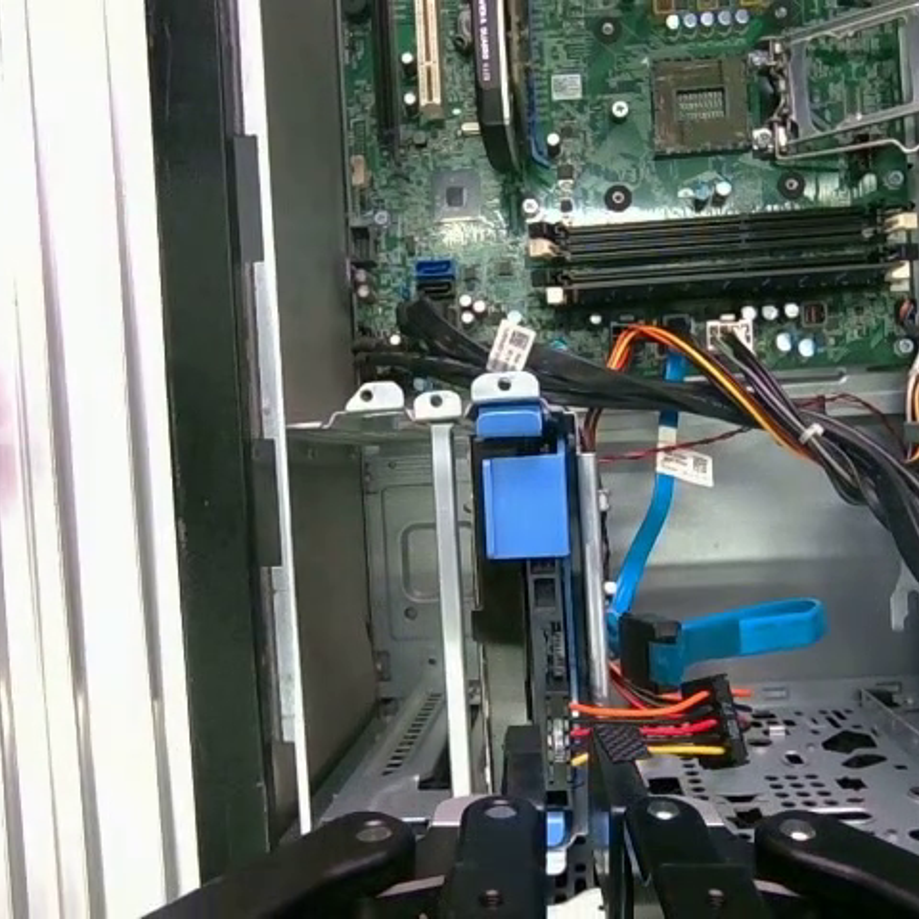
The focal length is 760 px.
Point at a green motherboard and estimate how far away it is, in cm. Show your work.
Location: (636, 104)
Edges: (351, 184), (908, 184)
Apparent span = 908 - 351 = 557 px
True span ≈ 24.3 cm
Depth = focal length * true span / apparent span = 760 * 24.3 / 557 = 33.2 cm
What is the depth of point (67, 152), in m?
0.370
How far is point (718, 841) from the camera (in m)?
0.113
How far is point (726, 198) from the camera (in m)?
0.330
